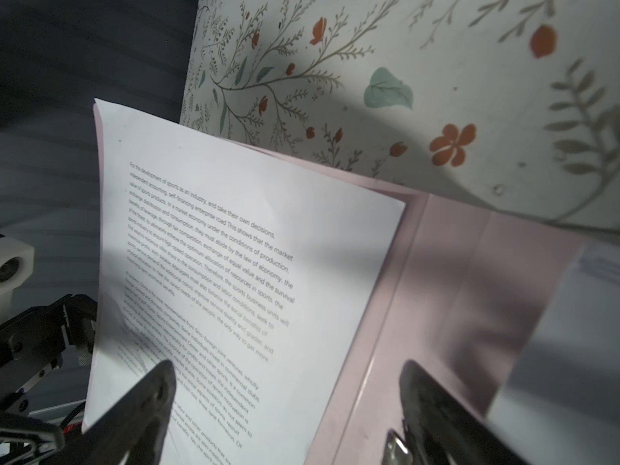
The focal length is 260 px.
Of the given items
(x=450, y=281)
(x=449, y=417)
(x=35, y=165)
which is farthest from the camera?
(x=35, y=165)

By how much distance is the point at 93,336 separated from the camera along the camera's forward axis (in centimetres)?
24.7

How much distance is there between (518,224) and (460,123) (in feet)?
0.138

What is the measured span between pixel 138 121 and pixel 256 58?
135mm

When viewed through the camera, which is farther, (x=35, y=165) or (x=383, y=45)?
(x=35, y=165)

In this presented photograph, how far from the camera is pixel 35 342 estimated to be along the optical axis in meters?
0.208

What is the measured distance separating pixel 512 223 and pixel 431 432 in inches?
2.62

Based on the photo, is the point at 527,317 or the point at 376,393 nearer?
the point at 527,317

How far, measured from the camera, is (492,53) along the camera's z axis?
10.0 centimetres

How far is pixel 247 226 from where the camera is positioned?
5.46 inches

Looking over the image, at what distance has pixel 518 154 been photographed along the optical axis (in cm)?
9.3

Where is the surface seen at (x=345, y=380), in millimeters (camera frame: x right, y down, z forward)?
(15, 65, 125)

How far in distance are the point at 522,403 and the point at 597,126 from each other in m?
0.078

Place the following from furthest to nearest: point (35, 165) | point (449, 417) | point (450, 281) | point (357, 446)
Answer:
point (35, 165) → point (357, 446) → point (450, 281) → point (449, 417)

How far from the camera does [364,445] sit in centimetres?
12.3

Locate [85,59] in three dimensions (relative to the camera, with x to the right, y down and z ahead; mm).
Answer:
(-379, -274, 400)

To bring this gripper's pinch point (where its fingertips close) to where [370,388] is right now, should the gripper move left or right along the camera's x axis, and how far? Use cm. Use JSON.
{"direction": "right", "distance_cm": 3.6}

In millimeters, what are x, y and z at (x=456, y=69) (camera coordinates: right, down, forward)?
(58, -61, 109)

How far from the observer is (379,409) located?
0.386 ft

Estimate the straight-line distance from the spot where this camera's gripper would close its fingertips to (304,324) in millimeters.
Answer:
37

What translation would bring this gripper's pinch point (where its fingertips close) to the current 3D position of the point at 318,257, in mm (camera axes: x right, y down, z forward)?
(13, -38, 29)

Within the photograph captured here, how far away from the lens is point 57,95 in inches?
15.65

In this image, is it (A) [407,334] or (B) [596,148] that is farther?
(A) [407,334]

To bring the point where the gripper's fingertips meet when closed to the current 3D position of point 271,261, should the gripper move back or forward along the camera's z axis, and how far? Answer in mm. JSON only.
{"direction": "forward", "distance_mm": 41}

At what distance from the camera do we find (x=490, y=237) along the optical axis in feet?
0.313

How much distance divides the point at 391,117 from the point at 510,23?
0.048m

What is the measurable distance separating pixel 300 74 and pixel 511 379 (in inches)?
7.62
